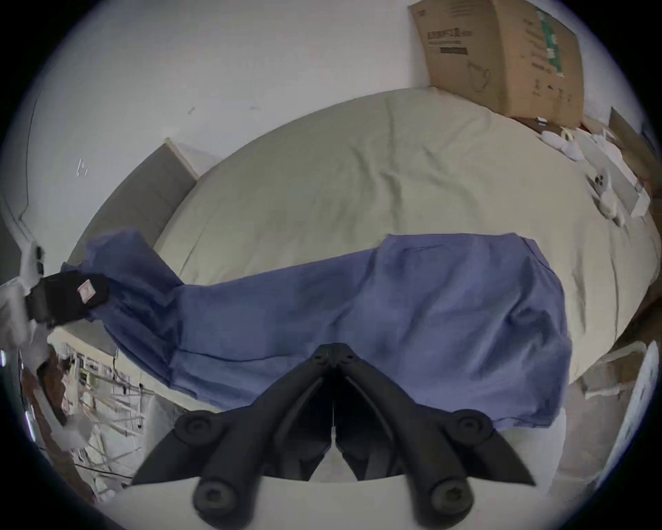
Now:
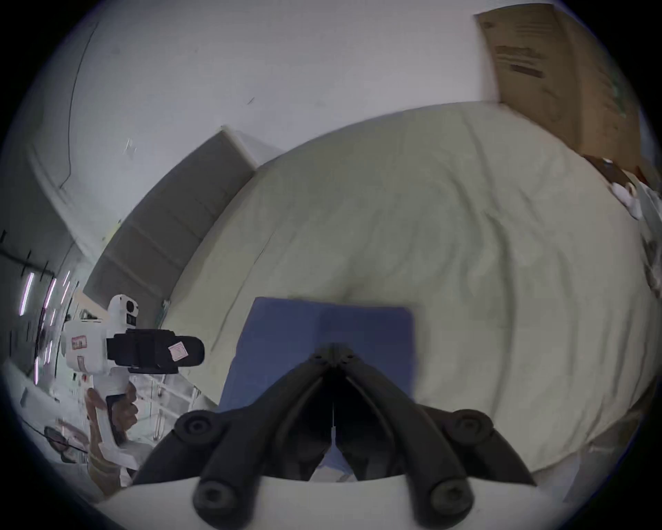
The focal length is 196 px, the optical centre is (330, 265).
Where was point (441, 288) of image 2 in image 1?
[330, 242]
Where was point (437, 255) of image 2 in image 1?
[329, 215]
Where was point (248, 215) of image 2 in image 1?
[187, 220]
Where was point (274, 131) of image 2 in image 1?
[213, 139]
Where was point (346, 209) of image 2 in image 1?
[261, 196]
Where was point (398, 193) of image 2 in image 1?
[306, 173]
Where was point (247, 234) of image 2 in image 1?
[185, 236]
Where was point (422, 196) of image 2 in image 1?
[325, 171]
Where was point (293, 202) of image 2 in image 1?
[222, 200]
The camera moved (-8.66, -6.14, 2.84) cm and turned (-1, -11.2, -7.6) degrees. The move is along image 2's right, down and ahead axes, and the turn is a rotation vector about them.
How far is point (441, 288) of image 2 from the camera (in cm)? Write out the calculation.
Match in image 1: (330, 242)
Lens distortion: too large to triangulate
Depth by eye ≈ 22.2 cm
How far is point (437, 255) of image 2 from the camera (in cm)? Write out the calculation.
Match in image 1: (329, 215)
Lens distortion: too large to triangulate
Depth by eye ≈ 25.1 cm
